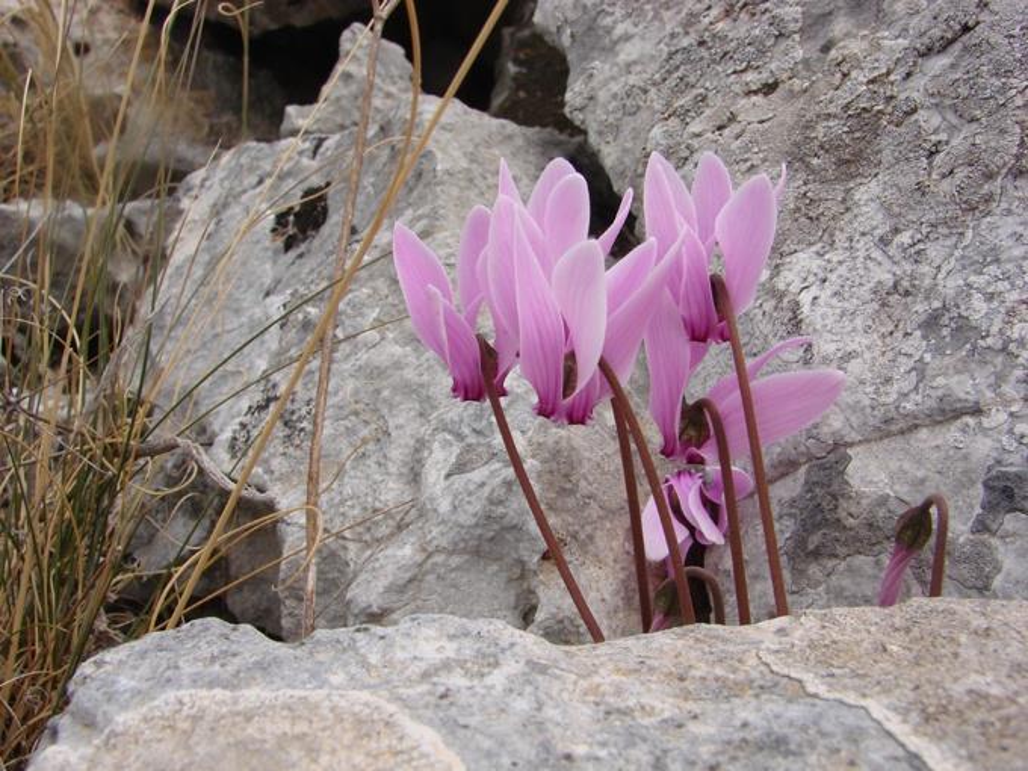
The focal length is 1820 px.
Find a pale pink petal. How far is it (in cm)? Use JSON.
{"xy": [538, 328], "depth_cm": 22.2}
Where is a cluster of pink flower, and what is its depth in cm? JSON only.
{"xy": [617, 319], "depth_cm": 22.4}
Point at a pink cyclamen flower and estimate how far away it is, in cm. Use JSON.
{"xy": [564, 292], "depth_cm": 21.9}
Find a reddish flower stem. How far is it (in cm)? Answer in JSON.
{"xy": [753, 445], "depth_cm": 22.9}
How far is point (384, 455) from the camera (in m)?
0.301
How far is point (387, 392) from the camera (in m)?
0.309
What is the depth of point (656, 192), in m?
0.235
